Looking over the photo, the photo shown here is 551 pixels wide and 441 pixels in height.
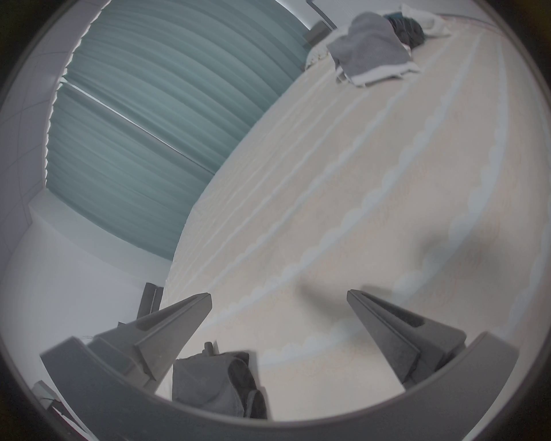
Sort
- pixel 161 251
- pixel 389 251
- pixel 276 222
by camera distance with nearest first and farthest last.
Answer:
pixel 389 251
pixel 276 222
pixel 161 251

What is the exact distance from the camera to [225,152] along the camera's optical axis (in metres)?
1.336

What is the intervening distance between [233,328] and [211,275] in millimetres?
152

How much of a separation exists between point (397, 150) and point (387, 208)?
70 mm

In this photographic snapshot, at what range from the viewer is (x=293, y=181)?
23.3 centimetres

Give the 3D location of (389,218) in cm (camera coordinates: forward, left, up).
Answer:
(10.5, -9.5, 0.2)

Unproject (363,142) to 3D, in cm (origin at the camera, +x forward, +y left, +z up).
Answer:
(15.8, -11.1, 9.9)

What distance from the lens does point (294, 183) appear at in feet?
0.755

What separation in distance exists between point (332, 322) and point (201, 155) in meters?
1.597

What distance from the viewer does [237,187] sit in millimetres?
443

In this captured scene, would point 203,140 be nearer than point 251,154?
No

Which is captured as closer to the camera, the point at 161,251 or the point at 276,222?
the point at 276,222

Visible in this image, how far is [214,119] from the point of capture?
1122mm

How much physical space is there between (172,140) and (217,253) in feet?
4.702

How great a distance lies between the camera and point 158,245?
1801 millimetres

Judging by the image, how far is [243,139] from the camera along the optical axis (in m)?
0.944

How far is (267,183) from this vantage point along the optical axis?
11.80 inches

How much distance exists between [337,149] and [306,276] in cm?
17.3

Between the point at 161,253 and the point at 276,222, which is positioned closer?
the point at 276,222

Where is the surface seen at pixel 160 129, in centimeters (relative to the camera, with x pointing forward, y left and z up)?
(103.0, 107.4, 84.8)

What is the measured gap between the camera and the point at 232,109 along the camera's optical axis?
110.9cm

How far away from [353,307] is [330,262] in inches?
2.11

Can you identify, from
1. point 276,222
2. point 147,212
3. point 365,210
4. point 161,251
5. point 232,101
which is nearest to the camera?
point 365,210
